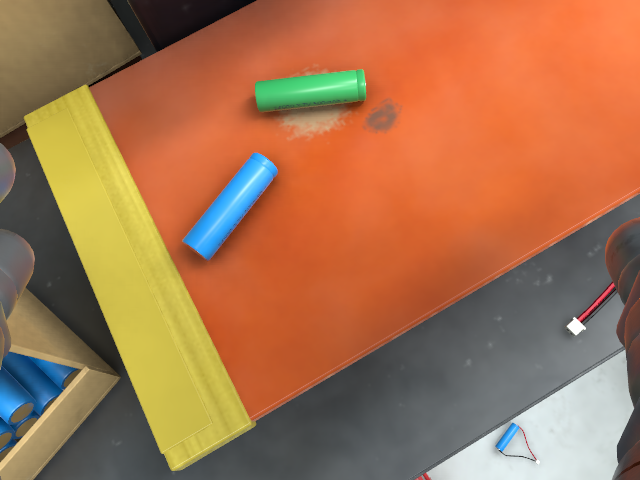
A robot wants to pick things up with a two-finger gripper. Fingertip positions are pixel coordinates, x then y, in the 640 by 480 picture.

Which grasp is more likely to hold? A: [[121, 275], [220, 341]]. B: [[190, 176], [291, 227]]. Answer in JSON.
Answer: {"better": "B", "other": "misses"}

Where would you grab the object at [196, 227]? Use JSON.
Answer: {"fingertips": [[202, 189], [266, 232]]}

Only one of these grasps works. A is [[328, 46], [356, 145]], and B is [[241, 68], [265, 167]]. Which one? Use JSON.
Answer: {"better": "A", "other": "blocked"}

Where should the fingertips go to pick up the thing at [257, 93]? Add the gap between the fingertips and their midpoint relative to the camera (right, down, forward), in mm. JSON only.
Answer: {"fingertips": [[311, 66], [313, 130]], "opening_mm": 35, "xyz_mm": [-3, -66, 259]}

